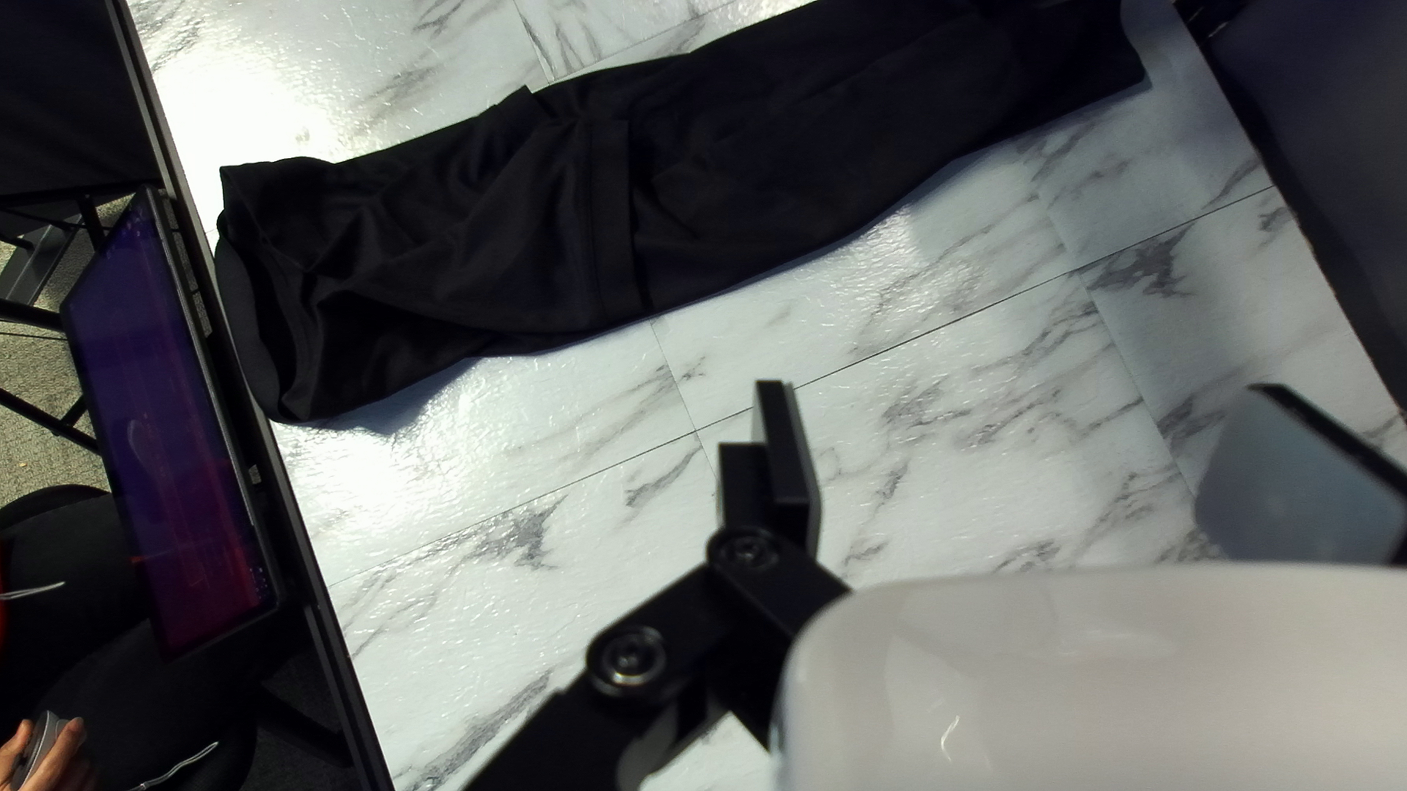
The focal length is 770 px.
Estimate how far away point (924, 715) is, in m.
0.068
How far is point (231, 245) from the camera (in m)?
0.590
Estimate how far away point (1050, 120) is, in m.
0.579
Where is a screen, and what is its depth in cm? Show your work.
Position in the image: (169, 440)
Opposite edges: (107, 244), (221, 634)
Apparent size = sqrt((221 - 107)^2 + (634 - 244)^2) = 406 px
Actual size ≈ 35.2 cm
Depth = focal length * actual size / apparent size = 770 * 35.2 / 406 = 66.8 cm
